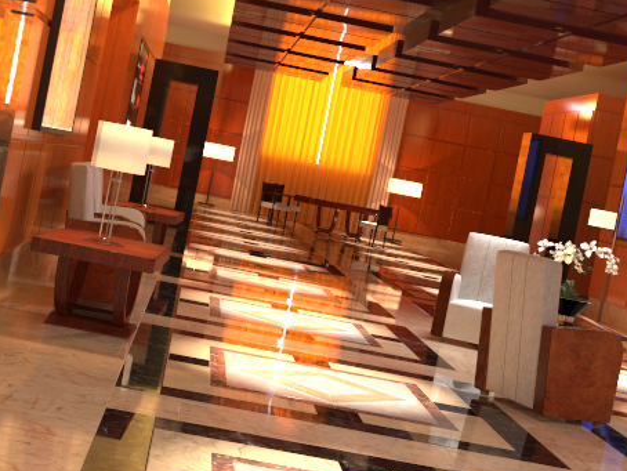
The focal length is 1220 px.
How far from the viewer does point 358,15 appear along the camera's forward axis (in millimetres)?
15390

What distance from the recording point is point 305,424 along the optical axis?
5.94m

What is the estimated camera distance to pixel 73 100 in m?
9.99

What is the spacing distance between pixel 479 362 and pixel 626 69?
618 inches

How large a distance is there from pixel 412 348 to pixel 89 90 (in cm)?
411

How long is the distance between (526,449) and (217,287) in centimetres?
531

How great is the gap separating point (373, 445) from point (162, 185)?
24782 millimetres

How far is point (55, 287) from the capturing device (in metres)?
7.25

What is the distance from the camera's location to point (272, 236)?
852 inches

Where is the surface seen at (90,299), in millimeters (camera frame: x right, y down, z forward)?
(-1546, 440, 8442)

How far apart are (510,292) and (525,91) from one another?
2278 cm

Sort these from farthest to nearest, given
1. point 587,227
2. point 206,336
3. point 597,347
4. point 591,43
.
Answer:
point 587,227
point 591,43
point 206,336
point 597,347

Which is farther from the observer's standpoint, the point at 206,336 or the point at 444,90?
the point at 444,90

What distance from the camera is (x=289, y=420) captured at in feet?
19.6

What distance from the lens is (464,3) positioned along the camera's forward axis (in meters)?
14.3

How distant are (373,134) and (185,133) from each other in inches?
183

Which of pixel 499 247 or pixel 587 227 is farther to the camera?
pixel 587 227

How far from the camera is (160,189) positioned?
3016 centimetres

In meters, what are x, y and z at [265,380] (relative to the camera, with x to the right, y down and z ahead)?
(-0.27, 0.82, 6.94)

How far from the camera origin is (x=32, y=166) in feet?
28.6

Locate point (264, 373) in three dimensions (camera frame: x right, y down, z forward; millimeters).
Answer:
(-287, 804, 7160)

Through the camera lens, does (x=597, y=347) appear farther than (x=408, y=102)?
No

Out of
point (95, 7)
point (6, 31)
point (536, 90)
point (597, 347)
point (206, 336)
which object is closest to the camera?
point (6, 31)
